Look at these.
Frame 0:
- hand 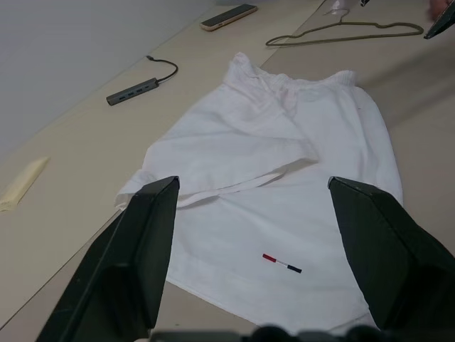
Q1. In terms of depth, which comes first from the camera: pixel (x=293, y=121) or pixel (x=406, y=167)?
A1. Pixel (x=406, y=167)

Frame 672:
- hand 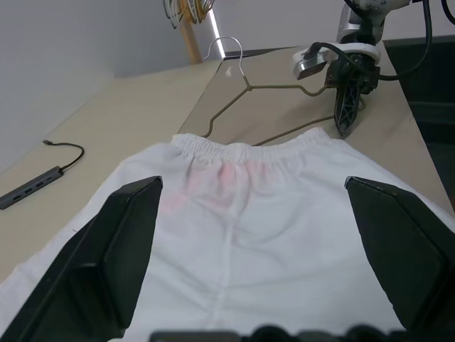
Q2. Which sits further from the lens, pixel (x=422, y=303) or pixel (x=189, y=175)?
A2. Pixel (x=189, y=175)

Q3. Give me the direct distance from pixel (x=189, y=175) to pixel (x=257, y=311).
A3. About 0.219m

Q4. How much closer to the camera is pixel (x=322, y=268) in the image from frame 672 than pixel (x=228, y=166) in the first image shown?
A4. 0.100m

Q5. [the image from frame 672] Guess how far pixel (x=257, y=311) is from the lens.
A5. About 0.265m

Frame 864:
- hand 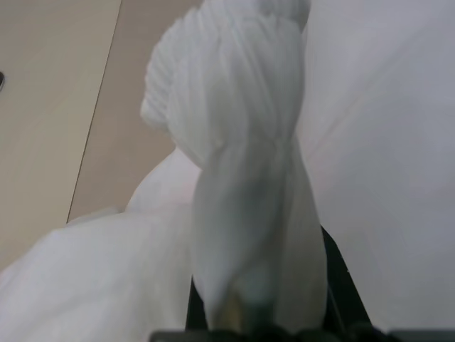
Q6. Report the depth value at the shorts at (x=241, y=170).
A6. About 0.076m

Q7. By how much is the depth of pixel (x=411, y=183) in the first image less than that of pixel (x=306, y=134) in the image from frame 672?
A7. 0.116m

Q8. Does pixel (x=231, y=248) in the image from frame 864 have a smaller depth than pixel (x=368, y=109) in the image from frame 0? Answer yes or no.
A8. Yes

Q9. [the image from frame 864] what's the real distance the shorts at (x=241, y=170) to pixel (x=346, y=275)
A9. About 0.037m

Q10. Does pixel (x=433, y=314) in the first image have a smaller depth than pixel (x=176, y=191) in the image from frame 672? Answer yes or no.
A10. Yes

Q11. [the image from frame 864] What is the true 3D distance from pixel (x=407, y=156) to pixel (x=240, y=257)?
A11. About 0.175m

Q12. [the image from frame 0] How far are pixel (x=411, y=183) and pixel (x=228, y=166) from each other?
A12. About 0.210m

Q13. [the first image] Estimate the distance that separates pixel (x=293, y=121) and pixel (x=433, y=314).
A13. About 0.356m

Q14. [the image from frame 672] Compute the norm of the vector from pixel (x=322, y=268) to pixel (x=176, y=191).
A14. About 0.221m

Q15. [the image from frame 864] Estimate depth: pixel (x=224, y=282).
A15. About 0.070m

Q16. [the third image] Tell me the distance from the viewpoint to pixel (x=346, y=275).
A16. About 0.068m

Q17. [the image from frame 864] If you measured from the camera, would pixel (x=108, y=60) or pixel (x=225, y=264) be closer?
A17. Pixel (x=225, y=264)

